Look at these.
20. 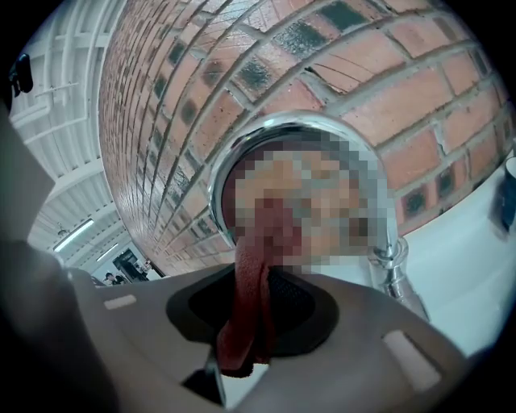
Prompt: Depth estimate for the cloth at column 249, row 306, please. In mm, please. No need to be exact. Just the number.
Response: 78

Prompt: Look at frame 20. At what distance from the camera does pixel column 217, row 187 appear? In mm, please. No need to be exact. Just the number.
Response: 88

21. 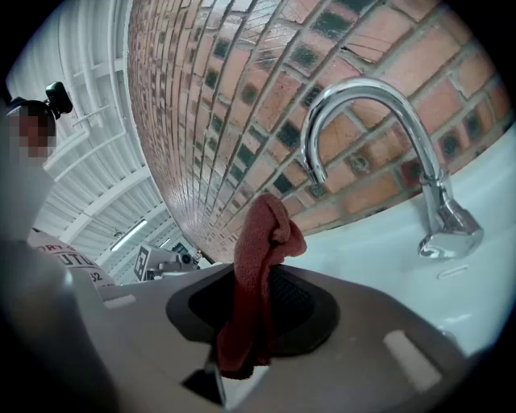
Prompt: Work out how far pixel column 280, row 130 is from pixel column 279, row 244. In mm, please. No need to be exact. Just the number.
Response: 213

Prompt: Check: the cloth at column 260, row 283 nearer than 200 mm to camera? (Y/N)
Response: Y

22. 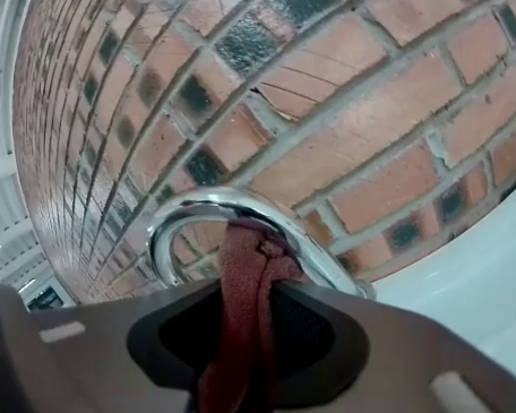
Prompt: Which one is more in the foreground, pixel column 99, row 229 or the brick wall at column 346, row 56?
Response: brick wall at column 346, row 56

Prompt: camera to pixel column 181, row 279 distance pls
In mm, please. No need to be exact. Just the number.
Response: 147

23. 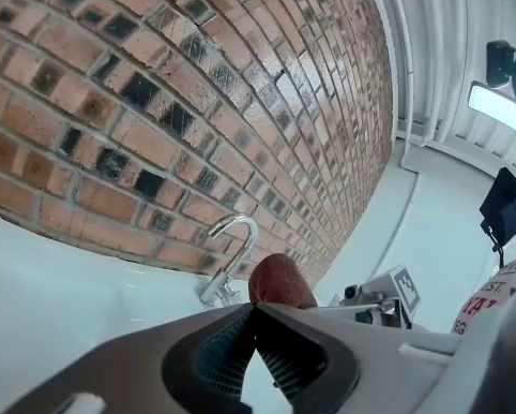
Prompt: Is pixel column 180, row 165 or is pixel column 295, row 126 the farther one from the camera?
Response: pixel column 295, row 126

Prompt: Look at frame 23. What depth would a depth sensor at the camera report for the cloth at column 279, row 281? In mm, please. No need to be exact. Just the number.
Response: 152

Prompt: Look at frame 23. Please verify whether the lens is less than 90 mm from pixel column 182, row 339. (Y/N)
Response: Y

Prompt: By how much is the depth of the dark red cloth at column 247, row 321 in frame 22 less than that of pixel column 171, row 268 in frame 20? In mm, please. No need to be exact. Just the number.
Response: 983

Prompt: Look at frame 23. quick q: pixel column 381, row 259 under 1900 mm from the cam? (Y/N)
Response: Y

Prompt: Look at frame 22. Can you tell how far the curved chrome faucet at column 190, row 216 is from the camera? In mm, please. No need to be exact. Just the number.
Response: 102

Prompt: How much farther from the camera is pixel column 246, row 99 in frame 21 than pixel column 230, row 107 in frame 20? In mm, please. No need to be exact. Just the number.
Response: 70

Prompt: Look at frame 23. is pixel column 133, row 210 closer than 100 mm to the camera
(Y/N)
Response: N

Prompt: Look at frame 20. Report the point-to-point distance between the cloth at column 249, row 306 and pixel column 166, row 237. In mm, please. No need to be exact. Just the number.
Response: 652

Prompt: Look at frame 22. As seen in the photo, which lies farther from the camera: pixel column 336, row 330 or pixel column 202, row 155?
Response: pixel column 202, row 155

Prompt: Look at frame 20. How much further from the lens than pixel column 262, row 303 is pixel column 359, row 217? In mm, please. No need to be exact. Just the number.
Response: 59

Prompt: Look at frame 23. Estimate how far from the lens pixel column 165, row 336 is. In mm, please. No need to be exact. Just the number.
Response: 56

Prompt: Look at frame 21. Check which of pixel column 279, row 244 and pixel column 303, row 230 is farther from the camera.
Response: pixel column 303, row 230

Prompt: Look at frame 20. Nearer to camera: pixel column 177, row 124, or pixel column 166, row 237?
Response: pixel column 177, row 124

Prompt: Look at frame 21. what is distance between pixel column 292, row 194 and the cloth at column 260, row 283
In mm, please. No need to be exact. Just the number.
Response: 238

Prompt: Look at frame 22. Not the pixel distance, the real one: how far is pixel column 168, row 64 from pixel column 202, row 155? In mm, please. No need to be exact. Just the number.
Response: 109

